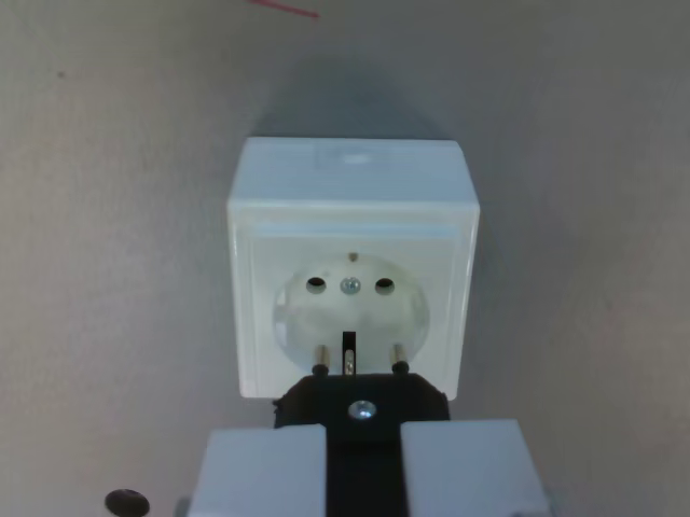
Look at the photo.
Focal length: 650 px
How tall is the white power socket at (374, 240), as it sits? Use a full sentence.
The white power socket at (374, 240) rises 50 mm from the table.
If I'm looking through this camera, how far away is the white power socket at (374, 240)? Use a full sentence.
In this image, the depth of the white power socket at (374, 240) is roughly 157 mm.
